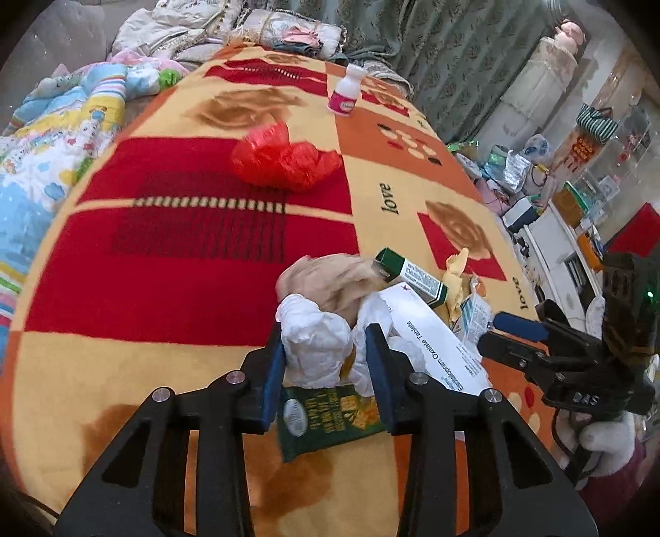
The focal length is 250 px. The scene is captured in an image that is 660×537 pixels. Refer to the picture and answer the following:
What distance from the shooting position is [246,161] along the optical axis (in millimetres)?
205

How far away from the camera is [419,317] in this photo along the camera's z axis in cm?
18.8

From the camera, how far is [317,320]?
115mm

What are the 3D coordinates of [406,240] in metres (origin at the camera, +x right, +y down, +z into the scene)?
(0.090, -0.033, 0.276)

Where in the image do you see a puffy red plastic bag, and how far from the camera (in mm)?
(285,157), 215 mm

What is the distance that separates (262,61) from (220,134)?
48.1cm

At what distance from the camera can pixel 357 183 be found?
0.997 feet

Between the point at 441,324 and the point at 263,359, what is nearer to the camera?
the point at 263,359

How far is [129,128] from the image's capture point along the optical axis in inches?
9.29

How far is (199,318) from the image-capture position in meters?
0.157

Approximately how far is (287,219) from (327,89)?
18.54 inches

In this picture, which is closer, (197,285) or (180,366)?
(180,366)

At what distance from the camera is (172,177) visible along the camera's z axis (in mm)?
213

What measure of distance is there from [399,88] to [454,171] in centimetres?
91.5

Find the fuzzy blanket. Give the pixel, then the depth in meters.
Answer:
[206, 269], 0.178 meters

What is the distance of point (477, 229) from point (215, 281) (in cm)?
38.4

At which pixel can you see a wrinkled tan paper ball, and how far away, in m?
(326, 277), 0.144 m

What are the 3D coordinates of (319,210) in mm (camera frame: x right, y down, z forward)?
(-7, -60, 252)

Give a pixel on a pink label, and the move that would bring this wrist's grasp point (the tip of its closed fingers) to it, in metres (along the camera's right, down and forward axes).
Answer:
[342, 104], offset (0.029, -0.346, 0.275)

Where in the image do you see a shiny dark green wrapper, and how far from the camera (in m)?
(326, 421), 0.137 m

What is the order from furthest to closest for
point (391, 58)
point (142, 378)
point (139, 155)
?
point (391, 58), point (139, 155), point (142, 378)

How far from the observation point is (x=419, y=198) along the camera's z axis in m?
0.336
